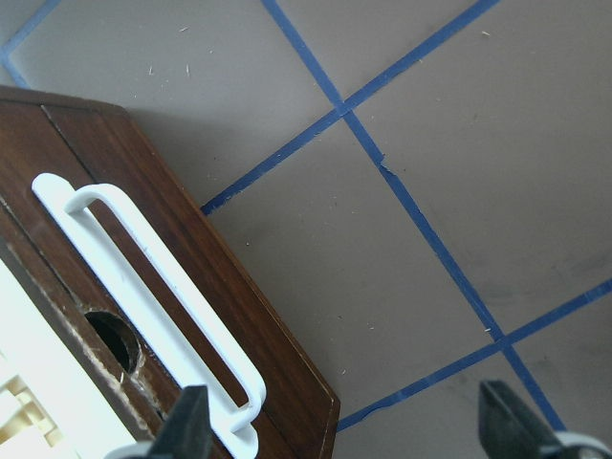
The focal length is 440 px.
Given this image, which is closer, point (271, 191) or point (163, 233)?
point (163, 233)

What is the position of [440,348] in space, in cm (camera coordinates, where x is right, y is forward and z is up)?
(11.7, 39.1, -10.3)

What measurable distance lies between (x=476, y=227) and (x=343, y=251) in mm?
113

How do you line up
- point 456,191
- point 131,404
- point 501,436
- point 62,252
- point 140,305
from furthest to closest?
point 456,191
point 140,305
point 62,252
point 131,404
point 501,436

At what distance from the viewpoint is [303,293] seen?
40.7 cm

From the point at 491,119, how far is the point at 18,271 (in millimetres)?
333

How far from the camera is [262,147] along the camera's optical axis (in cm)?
39.0

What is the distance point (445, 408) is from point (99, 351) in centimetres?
30.7

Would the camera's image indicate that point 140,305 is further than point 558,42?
No

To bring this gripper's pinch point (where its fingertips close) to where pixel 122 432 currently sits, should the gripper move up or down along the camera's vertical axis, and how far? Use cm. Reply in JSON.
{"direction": "down", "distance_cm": 3.7}

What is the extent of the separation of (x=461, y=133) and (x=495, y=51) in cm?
6.6

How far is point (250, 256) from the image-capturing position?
0.411m

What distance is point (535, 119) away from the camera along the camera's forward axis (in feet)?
1.130

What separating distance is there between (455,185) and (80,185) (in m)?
0.278

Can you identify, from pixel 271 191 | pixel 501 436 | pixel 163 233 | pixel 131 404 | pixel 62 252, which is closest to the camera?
pixel 501 436

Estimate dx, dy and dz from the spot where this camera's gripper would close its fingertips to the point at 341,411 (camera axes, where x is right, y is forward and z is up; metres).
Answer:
(0.020, 0.259, -0.113)

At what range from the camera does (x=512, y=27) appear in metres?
0.337

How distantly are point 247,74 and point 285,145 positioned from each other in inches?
2.72

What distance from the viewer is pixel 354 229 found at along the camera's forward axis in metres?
0.387

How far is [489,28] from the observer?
340mm

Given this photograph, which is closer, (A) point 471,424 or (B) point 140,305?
(B) point 140,305

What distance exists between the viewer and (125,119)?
39.2 centimetres

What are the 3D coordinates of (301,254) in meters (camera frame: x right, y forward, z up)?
(-0.005, 0.401, -0.021)

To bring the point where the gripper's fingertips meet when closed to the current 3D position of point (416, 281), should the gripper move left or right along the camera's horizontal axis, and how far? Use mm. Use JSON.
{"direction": "right", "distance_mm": 82}

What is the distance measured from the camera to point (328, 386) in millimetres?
413

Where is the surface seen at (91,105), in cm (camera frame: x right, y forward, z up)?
(-17.2, 35.3, 10.0)

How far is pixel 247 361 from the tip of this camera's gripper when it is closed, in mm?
110
